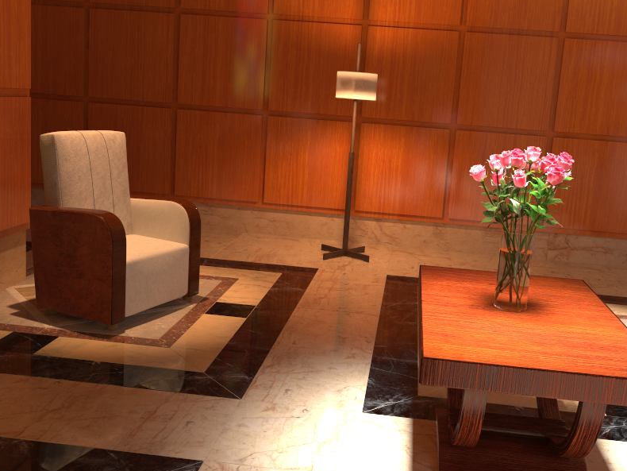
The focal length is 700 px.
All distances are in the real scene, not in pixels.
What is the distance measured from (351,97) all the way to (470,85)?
125 centimetres

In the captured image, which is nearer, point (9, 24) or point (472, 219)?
point (9, 24)

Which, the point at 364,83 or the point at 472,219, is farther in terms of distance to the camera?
the point at 472,219

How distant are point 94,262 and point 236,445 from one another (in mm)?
1446

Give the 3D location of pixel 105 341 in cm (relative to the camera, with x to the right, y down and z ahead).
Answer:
(-101, 52, 350)

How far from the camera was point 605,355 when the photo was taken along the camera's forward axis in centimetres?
213

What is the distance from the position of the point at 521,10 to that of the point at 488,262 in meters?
2.06

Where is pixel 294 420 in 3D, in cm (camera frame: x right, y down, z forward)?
(-7, 72, 278)

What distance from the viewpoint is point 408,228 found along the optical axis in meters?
6.07

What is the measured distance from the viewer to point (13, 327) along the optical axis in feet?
11.9

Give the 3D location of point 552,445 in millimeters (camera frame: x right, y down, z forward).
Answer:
(853, 746, 2497)

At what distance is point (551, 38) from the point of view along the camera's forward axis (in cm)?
555

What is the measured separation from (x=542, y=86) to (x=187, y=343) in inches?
146

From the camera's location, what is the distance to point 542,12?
5.52 m

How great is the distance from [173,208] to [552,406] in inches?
92.6

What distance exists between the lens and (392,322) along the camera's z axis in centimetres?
405

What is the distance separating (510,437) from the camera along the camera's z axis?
8.57 feet

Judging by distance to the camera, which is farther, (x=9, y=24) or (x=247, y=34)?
(x=247, y=34)

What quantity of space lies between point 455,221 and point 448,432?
11.5ft

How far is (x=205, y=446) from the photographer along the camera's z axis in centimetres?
255

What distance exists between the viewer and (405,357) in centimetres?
352

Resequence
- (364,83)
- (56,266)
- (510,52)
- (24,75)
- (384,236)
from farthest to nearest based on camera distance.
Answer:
(384,236), (510,52), (364,83), (24,75), (56,266)

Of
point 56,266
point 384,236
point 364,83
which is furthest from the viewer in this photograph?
point 384,236
